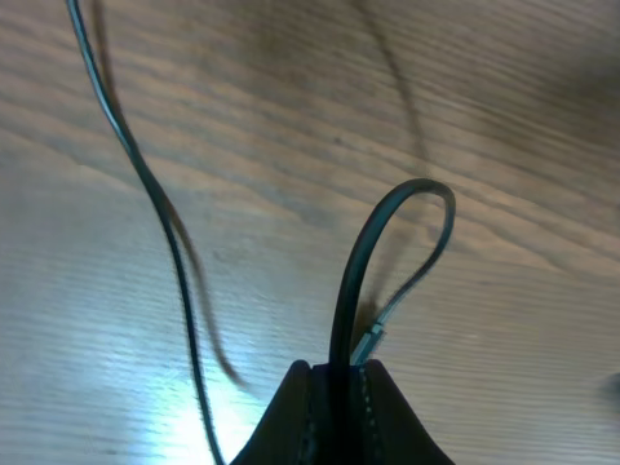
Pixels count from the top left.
Operator: Find the distance between the point at <264, 385> and the camera. Tell me briefly.
Robot: Estimated at 24.8 centimeters.
Operator: From this vantage point, how far off is the point at <295, 34>? Tell me briefly.
Robot: 22.5 centimeters, roughly.
Operator: Distance, the point at <247, 213> to the point at <413, 252>? Tell me briefly.
Robot: Just about 10.3 centimeters.
Operator: Depth to the point at <247, 213>, please. Tell me briefly.
Robot: 23.3 centimeters, roughly.
Operator: Give me the range from the camera to the point at <147, 246>. Tell me briefly.
Robot: Somewhere near 22.5 centimeters.
Operator: Determine whether the point at <229, 257> is positioned at a distance of less than 10 centimeters from the camera. Reply YES or NO.
Robot: NO
Operator: If I'm looking through this camera, how far away is the point at <167, 26>? Tell me briefly.
Robot: Roughly 21.3 centimeters.
